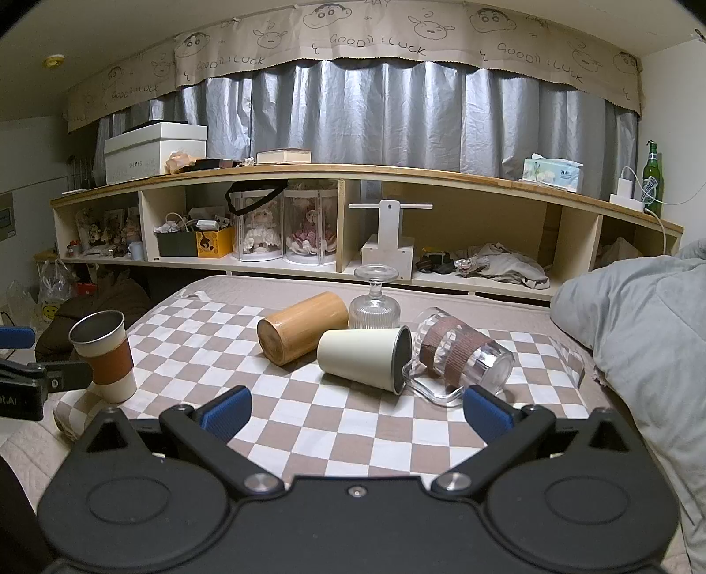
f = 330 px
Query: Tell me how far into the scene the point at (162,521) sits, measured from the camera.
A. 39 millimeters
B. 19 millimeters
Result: A.
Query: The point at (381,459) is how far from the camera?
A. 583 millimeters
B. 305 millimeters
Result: B.
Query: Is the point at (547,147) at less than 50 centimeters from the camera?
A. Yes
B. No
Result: B.
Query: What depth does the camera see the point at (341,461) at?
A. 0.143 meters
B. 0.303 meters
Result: B.
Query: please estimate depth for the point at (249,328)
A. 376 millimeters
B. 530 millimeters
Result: B.
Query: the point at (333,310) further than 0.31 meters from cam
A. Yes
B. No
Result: A.
